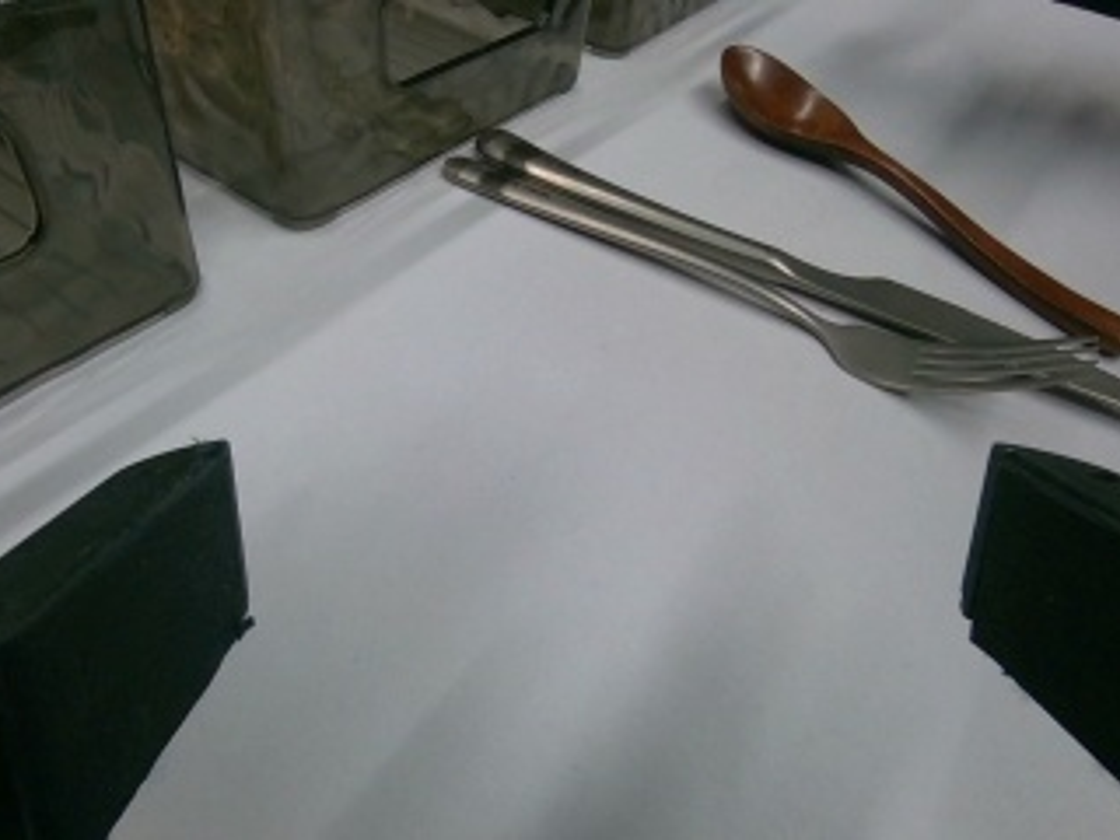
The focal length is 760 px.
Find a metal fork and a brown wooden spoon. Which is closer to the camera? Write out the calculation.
Metal fork: pixel (887, 358), depth: about 21.1 cm
Brown wooden spoon: pixel (778, 103), depth: about 28.6 cm
Depths: 21.1 < 28.6
Closer to the camera: metal fork
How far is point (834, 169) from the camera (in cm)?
28.6
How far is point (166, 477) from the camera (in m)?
0.07
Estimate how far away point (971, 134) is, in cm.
32.2
